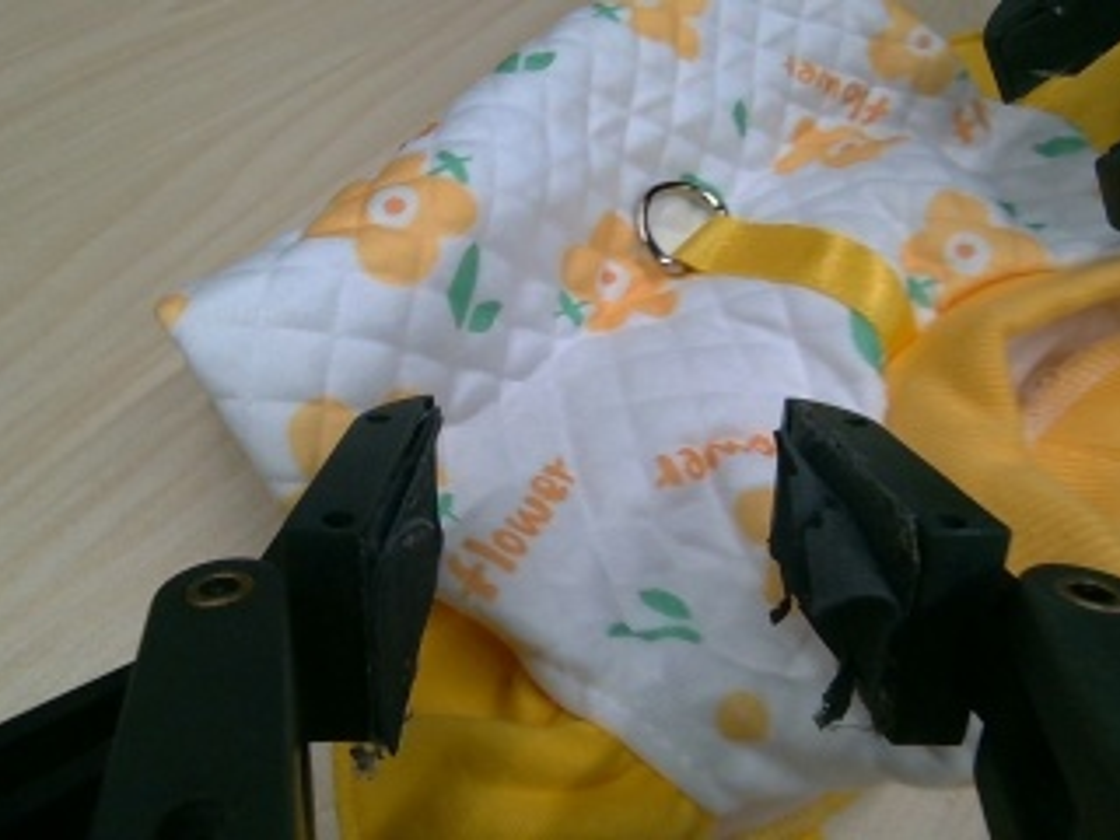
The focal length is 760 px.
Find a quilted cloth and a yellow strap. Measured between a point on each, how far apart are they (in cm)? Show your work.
Quilted cloth: at (733, 110), depth ≈ 17.5 cm
Yellow strap: at (796, 253), depth ≈ 14.7 cm
Difference in the image plane ≈ 4.0 cm
Depth difference = 17.5 - 14.7 = 2.8 cm
Total distance = √(difference in the image plane² + depth difference²) = √(4.0² + 2.8²) = 4.9 cm
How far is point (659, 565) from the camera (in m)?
0.097
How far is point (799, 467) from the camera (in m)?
0.088
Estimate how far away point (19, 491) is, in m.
0.142
